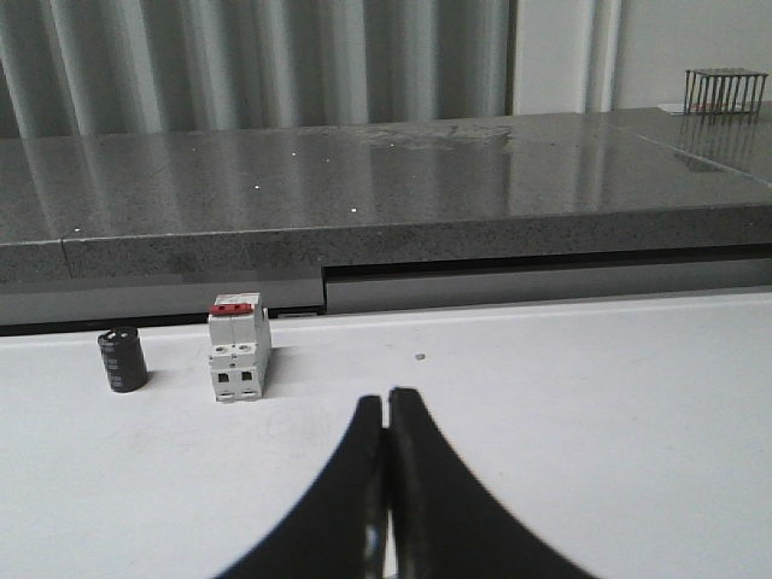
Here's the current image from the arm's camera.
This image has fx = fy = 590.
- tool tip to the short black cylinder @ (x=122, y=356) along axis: 0.320 m.
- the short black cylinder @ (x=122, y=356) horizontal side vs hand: Left.
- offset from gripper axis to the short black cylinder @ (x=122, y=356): Left: 0.210 m, then down: 0.154 m.
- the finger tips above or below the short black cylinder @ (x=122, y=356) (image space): Below.
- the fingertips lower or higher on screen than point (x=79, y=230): Lower.
